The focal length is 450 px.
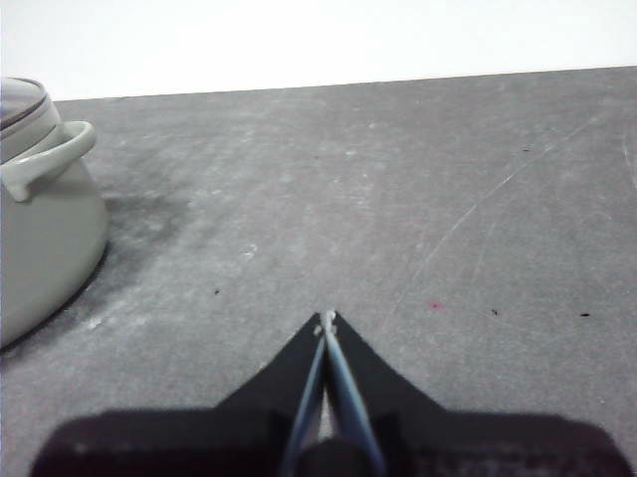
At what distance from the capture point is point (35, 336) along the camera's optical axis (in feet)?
1.039

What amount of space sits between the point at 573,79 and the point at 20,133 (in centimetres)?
67.1

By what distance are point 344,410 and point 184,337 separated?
0.753 feet

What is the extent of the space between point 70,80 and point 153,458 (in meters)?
0.974

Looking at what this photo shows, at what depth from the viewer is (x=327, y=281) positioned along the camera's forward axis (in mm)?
332

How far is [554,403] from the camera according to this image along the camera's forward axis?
23.1 cm

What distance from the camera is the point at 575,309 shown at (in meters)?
0.281

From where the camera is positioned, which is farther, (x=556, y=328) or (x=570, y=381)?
(x=556, y=328)

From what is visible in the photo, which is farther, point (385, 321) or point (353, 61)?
point (353, 61)

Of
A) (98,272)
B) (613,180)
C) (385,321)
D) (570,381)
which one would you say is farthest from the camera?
(613,180)

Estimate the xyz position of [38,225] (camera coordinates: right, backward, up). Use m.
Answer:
(-0.185, -0.290, 0.008)

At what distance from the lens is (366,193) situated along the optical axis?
0.436 meters

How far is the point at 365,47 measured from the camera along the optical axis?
721 millimetres

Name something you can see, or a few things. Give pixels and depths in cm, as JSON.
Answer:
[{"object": "pot", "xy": [40, 229], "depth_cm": 29.1}]

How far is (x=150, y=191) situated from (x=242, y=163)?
0.348 feet

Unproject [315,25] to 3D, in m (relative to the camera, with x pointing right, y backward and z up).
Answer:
(-0.018, -0.716, 0.338)

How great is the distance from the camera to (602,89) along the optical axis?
593 mm

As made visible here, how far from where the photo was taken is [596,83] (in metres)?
0.614
